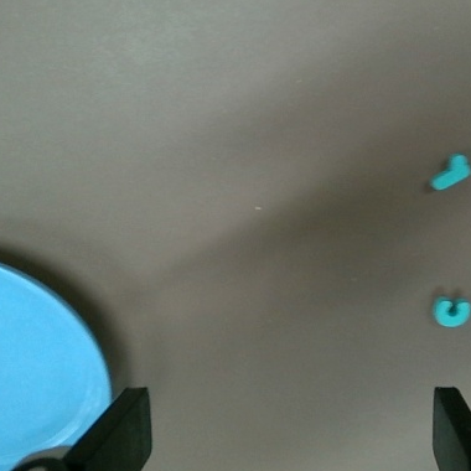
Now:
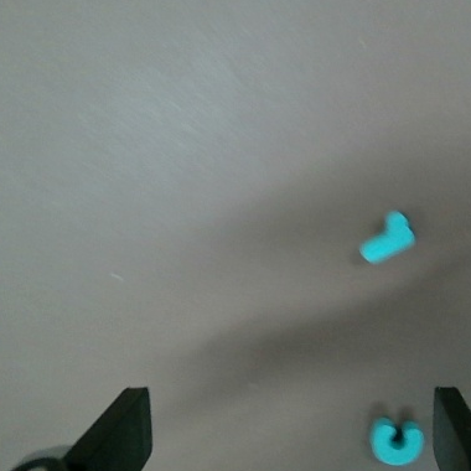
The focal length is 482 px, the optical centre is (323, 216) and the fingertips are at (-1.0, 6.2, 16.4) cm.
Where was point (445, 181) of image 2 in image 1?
out of view
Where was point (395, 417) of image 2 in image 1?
[450, 296]
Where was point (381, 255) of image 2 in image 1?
[445, 185]
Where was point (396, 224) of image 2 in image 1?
[457, 163]
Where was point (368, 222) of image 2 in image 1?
[437, 161]
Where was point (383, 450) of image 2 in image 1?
[442, 317]
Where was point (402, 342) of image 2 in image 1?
[456, 244]
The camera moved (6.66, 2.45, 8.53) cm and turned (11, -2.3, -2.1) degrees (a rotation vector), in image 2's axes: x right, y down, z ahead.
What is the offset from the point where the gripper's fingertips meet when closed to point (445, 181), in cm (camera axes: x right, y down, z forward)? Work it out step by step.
Match in image 1: out of view, so can't triangulate
Depth ≈ 23.2 cm
Right of the camera = (x − centre x) × depth / focal length = (445 − 323) × 23.2 / 482 = 5.9 cm
Down from the camera = (y − centre y) × depth / focal length = (181 − 216) × 23.2 / 482 = -1.7 cm
Offset = (right, down, depth) − fingertips = (5.9, -1.7, 23.2) − (-1.0, 6.2, 16.4) = (6.9, -7.9, 6.8) cm
Would the fingertips close on that exact spot? no
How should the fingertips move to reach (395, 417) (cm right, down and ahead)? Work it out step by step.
Match in image 1: (450, 296)
Lens distortion: small
Without the rotation = (450, 296) rotated by (-11, 2.3, 2.1) degrees = (473, 402)
Shift in x = 473 − 395 = 78 px
Pixels from centre = 473 − 323 = 150 px
Depth = (focal length × move right − pixels from centre × move ahead) / shift = (482 × 6.66 − 150 × 8.53) / 78 = (3210.12 − 1279.5) / 78 = 1930.62 / 78 = 24.8 cm
Right of the camera = (x − centre x) × depth / focal length = (395 − 323) × 24.8 / 482 = 3.7 cm
Down from the camera = (y − centre y) × depth / focal length = (417 − 216) × 24.8 / 482 = 10.3 cm
Offset = (right, down, depth) − fingertips = (3.7, 10.3, 24.8) − (-1.0, 6.2, 16.4) = (4.7, 4.1, 8.4) cm
Would the fingertips close on that exact spot? no
